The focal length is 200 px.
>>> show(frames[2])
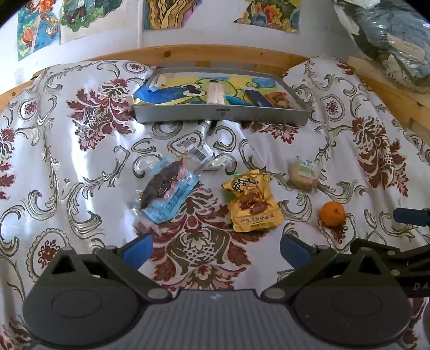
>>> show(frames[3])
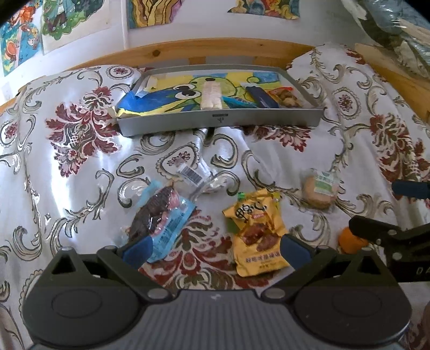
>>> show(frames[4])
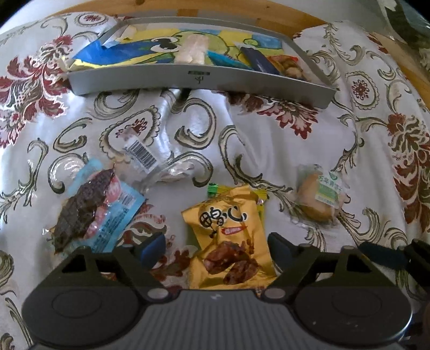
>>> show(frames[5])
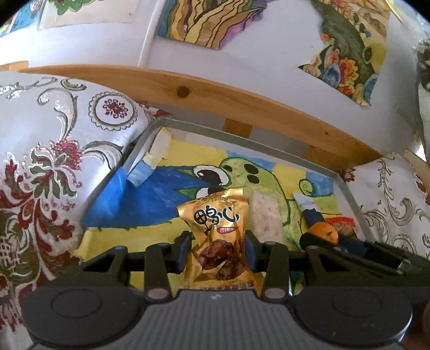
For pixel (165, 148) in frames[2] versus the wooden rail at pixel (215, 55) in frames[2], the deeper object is the wooden rail at pixel (215, 55) in frames[2].
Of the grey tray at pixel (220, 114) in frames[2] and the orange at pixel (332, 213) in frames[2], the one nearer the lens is the orange.
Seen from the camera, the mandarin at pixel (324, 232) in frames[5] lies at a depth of one hundred seventy-nine millimetres.
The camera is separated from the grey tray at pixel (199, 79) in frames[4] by two hundred millimetres.
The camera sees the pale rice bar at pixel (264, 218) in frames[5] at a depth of two hundred five millimetres.
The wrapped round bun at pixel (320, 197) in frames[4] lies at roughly one hundred seventy millimetres from the camera.
